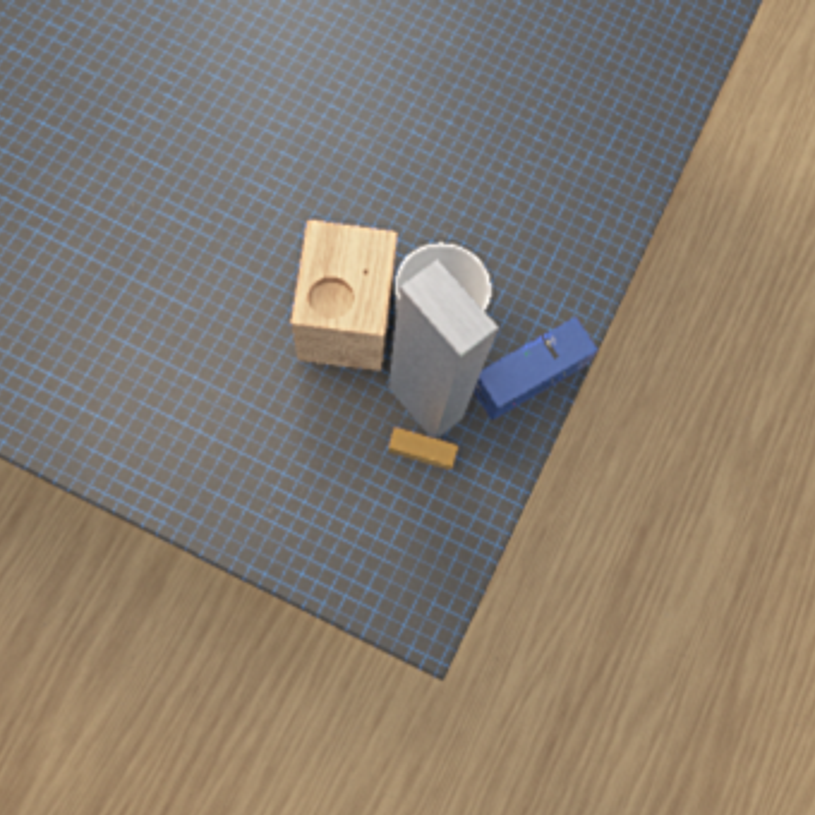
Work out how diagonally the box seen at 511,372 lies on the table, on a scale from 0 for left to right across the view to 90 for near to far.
31°
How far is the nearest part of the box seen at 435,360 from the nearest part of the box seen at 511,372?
2.0 cm
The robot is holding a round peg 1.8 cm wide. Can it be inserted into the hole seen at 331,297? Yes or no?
Yes
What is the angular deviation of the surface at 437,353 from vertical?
0°
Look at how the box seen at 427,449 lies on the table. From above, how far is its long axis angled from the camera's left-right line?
16°
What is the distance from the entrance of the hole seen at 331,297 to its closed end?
1.1 cm
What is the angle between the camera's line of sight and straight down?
17°
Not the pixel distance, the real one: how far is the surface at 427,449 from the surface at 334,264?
15.7 cm
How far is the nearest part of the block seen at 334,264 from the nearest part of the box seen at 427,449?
5.2 cm
